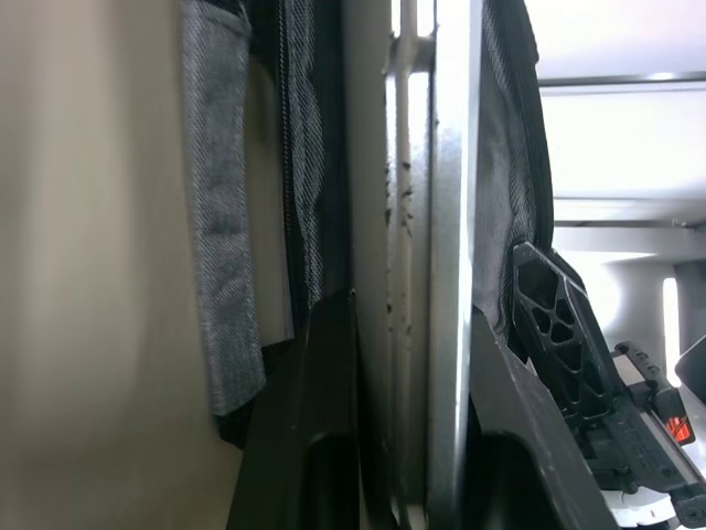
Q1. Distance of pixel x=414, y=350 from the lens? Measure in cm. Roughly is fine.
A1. Approximately 6 cm.

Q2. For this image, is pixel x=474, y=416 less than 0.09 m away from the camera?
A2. Yes.

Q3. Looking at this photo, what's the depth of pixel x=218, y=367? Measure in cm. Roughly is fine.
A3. Approximately 9 cm.

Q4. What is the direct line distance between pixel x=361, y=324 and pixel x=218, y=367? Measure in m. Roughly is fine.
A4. Approximately 0.03 m.

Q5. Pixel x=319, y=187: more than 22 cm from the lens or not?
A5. No.

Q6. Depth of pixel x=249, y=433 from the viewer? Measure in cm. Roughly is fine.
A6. Approximately 6 cm.

